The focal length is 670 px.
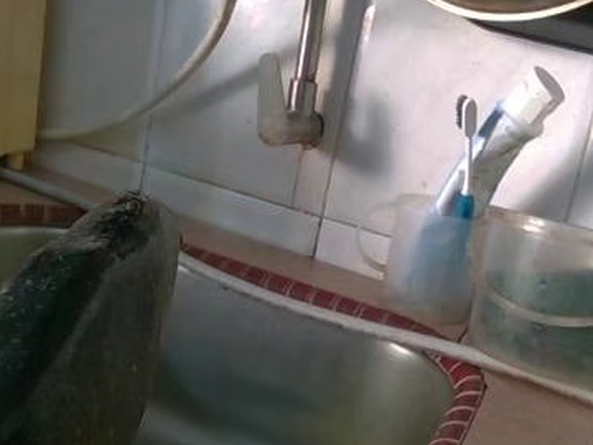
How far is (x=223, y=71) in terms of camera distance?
603 mm

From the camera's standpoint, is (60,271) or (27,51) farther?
(27,51)

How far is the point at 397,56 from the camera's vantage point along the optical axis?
1.744 ft

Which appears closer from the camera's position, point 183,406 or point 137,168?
point 183,406

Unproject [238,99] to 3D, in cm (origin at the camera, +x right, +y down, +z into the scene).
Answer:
(-5.2, -11.2, 60.1)

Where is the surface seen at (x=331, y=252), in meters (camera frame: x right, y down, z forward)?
(0.032, 0.026, 0.580)

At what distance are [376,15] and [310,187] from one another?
0.156 meters

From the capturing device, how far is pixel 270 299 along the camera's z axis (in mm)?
494

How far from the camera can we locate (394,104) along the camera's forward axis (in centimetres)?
53.8

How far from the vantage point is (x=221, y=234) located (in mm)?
602

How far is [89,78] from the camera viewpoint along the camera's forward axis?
66.7 cm

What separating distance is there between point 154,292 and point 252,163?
520 millimetres

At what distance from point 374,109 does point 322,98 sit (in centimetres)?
4.8

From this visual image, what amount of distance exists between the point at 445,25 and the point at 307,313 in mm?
249

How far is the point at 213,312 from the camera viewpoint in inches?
20.64

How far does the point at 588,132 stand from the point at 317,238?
9.49 inches

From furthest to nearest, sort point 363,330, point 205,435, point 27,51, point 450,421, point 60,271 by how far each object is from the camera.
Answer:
point 27,51
point 205,435
point 363,330
point 450,421
point 60,271

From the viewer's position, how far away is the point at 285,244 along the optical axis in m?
0.598

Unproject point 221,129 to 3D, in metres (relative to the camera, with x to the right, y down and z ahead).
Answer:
(-0.068, -0.087, 0.613)

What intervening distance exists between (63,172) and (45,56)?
119mm

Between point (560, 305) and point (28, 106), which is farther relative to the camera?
point (28, 106)

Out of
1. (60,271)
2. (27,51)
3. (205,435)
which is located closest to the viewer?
(60,271)

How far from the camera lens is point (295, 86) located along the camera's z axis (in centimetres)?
53.0
